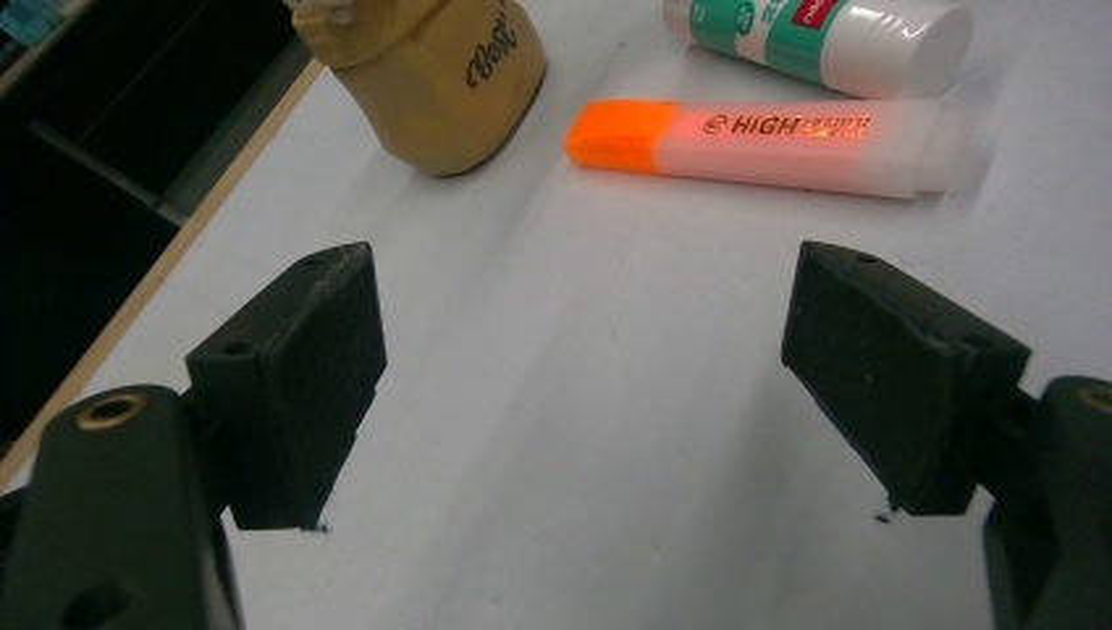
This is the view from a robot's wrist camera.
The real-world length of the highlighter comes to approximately 11.7 centimetres.
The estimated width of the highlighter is 2.4 centimetres.
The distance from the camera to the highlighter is 15.7 centimetres.
